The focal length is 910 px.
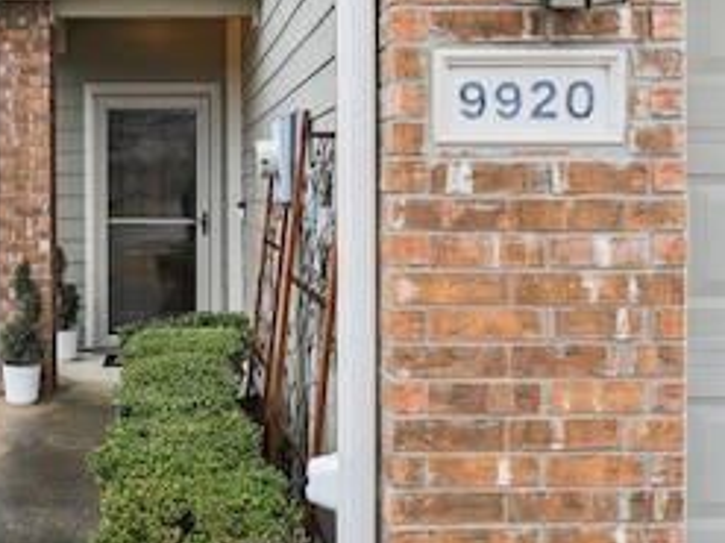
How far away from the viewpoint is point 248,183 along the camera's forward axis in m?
6.04

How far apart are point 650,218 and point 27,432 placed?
3938 millimetres

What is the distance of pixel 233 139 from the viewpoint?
6.60 metres

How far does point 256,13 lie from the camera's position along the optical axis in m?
5.62

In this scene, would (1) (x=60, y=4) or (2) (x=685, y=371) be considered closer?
(2) (x=685, y=371)

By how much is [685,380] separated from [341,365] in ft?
2.38

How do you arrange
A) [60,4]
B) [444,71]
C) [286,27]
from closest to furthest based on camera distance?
[444,71]
[286,27]
[60,4]

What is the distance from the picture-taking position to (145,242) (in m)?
6.94

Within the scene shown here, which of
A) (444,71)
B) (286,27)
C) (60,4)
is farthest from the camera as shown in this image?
(60,4)

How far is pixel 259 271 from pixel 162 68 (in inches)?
103

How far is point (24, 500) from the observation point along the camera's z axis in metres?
3.96

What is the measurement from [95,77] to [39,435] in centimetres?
295

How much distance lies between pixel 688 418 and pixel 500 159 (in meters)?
0.76

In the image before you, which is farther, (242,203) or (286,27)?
(242,203)

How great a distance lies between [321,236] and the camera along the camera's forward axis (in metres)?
3.23

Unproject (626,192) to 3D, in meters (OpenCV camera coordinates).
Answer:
(0.54, -0.18, 2.13)

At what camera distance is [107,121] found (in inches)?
265

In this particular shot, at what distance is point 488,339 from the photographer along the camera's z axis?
2.10 meters

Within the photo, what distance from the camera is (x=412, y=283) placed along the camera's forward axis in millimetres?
2050

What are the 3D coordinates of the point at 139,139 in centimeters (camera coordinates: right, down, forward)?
(-170, -101, 678)

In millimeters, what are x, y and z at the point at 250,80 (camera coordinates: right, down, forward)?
(-723, -1241, 5846)

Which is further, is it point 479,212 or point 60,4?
point 60,4

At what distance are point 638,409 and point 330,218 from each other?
47.5 inches
